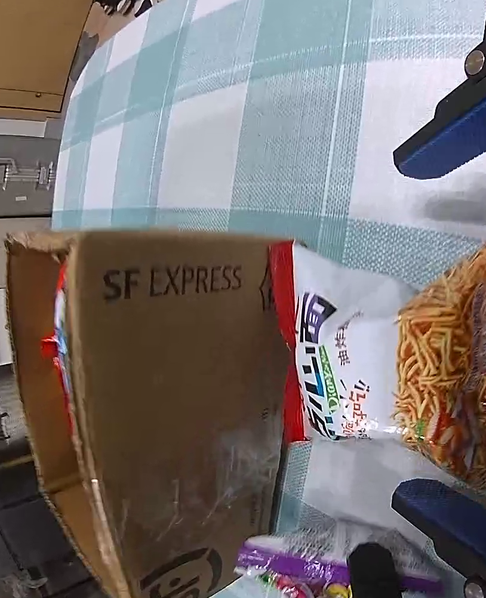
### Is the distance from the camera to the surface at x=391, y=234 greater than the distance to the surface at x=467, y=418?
yes

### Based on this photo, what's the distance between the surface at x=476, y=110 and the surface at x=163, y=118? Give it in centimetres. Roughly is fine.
approximately 25 cm

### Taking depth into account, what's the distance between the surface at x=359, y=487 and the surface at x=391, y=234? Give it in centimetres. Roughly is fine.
approximately 13 cm

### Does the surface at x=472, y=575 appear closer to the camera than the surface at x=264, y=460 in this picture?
yes

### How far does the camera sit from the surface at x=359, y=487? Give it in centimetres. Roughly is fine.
approximately 17 cm

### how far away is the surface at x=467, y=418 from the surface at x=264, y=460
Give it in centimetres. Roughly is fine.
approximately 12 cm

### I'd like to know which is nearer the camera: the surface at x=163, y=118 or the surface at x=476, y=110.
the surface at x=476, y=110

